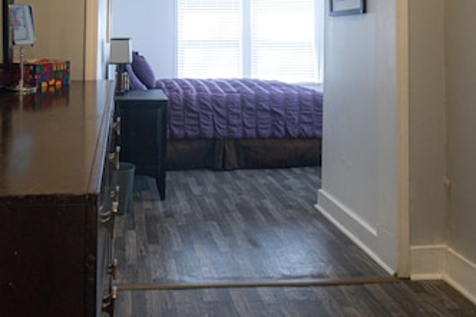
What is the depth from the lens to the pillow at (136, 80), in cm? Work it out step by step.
Opposite edges: (127, 65), (145, 90)
True span across the view ≈ 27.7 cm
Apparent span = √((145 - 127)² + (90 - 65)²) = 31 px
Focal length ≈ 660 px
Distance = focal length · true span / apparent span = 660 · 27.7 / 31 = 589.7 cm
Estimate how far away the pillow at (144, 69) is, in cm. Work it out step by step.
Opposite edges: (132, 52), (153, 88)
True span across the view ≈ 39.3 cm
Apparent span = √((153 - 132)² + (88 - 52)²) = 42 px
Distance = focal length · true span / apparent span = 660 · 39.3 / 42 = 617.6 cm
